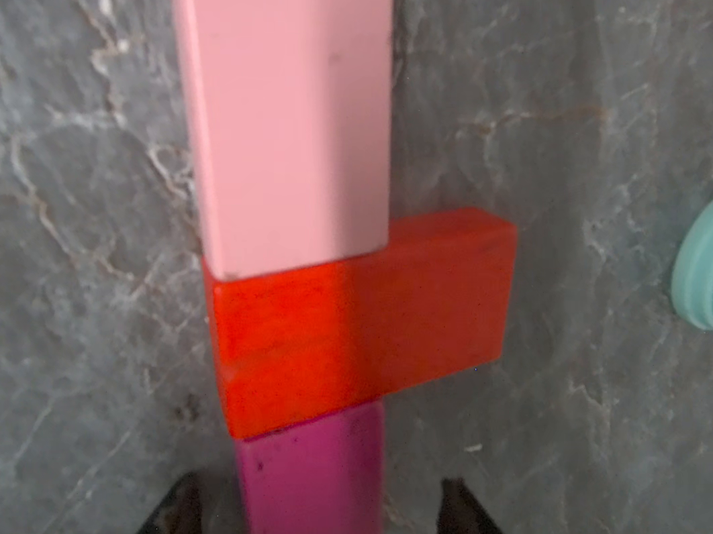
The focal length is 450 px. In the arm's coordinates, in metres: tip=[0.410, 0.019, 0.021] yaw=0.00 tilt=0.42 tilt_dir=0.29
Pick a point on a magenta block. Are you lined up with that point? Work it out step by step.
Magenta block: at (312, 522)
Going straight down, the gripper lands at: (328, 501)
Error right in the image ≈ -0.004 m
Error up in the image ≈ 0.000 m
Image right, in the arm's axes = (cos(yaw), sin(yaw)) = (cos(0.00), sin(0.00)) = (1.000, 0.000)
Image up, in the arm's axes = (-sin(yaw), cos(yaw)) = (0.000, 1.000)
Move = error right × image right + error up × image up = -0.004 × (1.000, 0.000) + 0.000 × (0.000, 1.000) = (-0.004, 0.000) m
Target = tip + move = (0.410, 0.019) + (-0.004, 0.000) = (0.406, 0.019) m
Distance to move = √((-0.004)² + 0.000²) = 0.004 m
Lined up (within 0.02 m)? 0.004 < 0.02, so yes
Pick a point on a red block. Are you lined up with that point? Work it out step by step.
Red block: at (360, 321)
Going straight down, the gripper lands at: (328, 501)
Error right in the image ≈ 0.004 m
Error up in the image ≈ 0.041 m
Image right, in the arm's axes = (cos(yaw), sin(yaw)) = (cos(0.00), sin(0.00)) = (1.000, 0.000)
Image up, in the arm's axes = (-sin(yaw), cos(yaw)) = (0.000, 1.000)
Move = error right × image right + error up × image up = 0.004 × (1.000, 0.000) + 0.041 × (0.000, 1.000) = (0.004, 0.041) m
Target = tip + move = (0.410, 0.019) + (0.004, 0.041) = (0.414, 0.060) m
Distance to move = √(0.004² + 0.041²) = 0.041 m
Lined up (within 0.02 m)? 0.041 ≥ 0.02, so no
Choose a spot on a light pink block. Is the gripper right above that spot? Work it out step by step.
Light pink block: at (289, 48)
Going straight down, the gripper lands at: (328, 501)
Error right in the image ≈ -0.008 m
Error up in the image ≈ 0.082 m
Image right, in the arm's axes = (cos(yaw), sin(yaw)) = (cos(0.00), sin(0.00)) = (1.000, 0.000)
Image up, in the arm's axes = (-sin(yaw), cos(yaw)) = (0.000, 1.000)
Move = error right × image right + error up × image up = -0.008 × (1.000, 0.000) + 0.082 × (0.000, 1.000) = (-0.008, 0.082) m
Target = tip + move = (0.410, 0.019) + (-0.008, 0.082) = (0.402, 0.101) m
Distance to move = √((-0.008)² + 0.082²) = 0.082 m
Lined up (within 0.02 m)? 0.082 ≥ 0.02, so no
